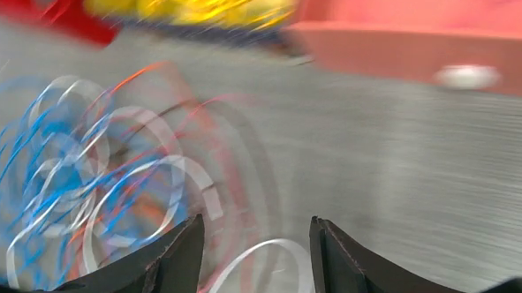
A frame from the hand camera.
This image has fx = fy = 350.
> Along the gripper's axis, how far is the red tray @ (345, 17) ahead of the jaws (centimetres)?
15.2 cm
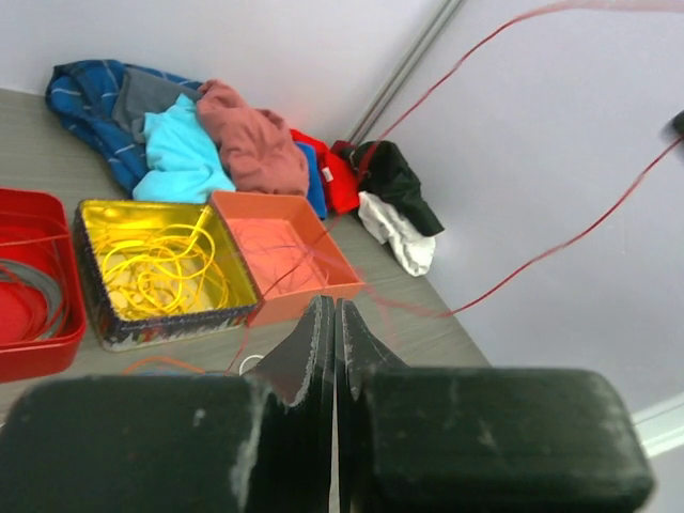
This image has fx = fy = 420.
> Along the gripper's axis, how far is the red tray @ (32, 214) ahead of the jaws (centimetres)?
24.2 cm
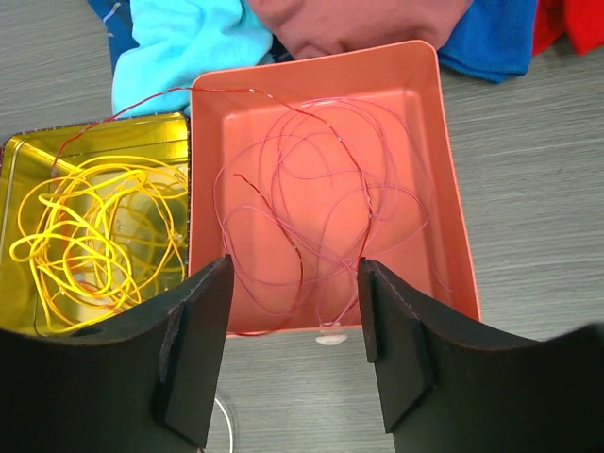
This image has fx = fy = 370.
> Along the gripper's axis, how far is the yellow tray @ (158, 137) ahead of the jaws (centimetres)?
17.9 cm
